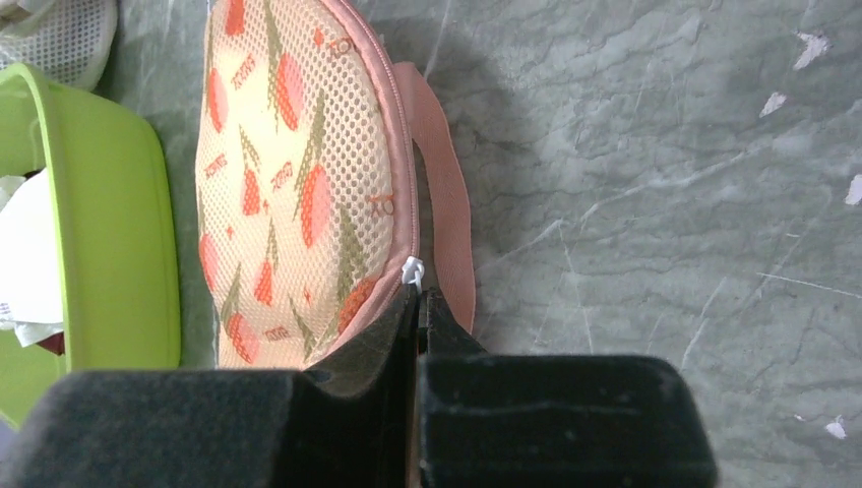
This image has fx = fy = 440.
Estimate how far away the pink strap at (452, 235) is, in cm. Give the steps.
Physical span ≈ 11.4 cm
Edge pixels: (417, 70), (472, 329)
Apparent span = √((472 - 417)² + (329 - 70)²) = 265 px
Depth = focal length · physical span / apparent span = 440 · 11.4 / 265 = 18.9 cm
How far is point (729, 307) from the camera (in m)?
0.137
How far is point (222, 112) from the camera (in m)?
0.210
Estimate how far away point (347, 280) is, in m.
0.161
